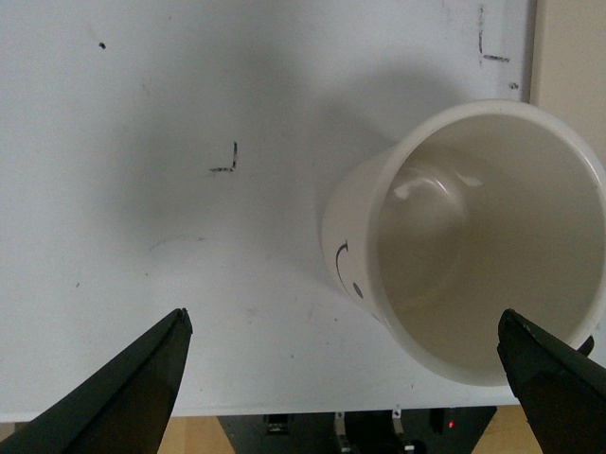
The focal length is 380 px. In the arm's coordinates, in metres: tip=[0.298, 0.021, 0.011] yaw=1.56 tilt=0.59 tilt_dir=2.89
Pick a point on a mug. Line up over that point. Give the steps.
Mug: pixel (473, 237)
Spot straight below the gripper: (287, 281)
Gap right in the picture ~ 0.098 m
Gap up in the picture ~ 0.024 m
Picture right, in the arm's axes = (cos(yaw), sin(yaw)) = (cos(1.56), sin(1.56)) = (0.011, 1.000)
Picture up, in the arm's axes = (-sin(yaw), cos(yaw)) = (-1.000, 0.011)
Move = gap right * picture right + gap up * picture up = 0.098 * (0.011, 1.000) + 0.024 * (-1.000, 0.011) = (-0.023, 0.098) m
New position = tip + move = (0.298, 0.021) + (-0.023, 0.098) = (0.275, 0.119) m
Length of the move = sqrt((-0.023)**2 + 0.098**2) = 0.101 m
Lined up already (within 0.02 m)? 0.101 >= 0.02, so no
